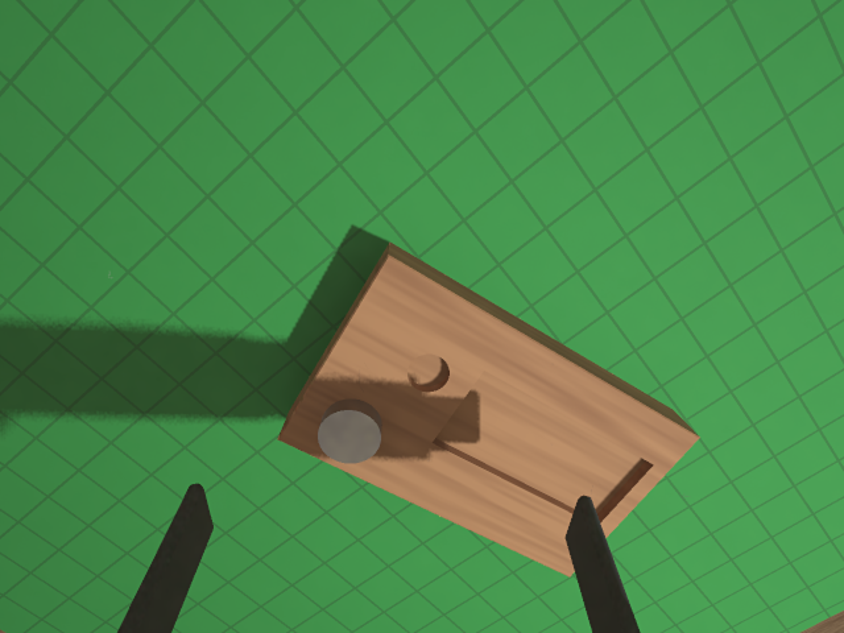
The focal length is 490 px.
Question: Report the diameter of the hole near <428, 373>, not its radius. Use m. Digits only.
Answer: 0.014

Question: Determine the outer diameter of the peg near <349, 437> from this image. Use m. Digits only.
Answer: 0.020

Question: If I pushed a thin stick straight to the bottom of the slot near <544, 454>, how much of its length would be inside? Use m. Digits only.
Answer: 0.004

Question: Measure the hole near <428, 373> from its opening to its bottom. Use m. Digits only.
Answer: 0.004

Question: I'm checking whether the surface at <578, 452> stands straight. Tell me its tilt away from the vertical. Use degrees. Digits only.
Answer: 90

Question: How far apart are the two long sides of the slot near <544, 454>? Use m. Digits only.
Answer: 0.032

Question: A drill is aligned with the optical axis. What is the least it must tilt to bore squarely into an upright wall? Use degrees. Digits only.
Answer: 69

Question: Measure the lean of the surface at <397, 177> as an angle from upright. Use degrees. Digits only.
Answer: 90

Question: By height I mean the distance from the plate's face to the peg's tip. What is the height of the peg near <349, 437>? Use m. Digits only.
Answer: 0.007

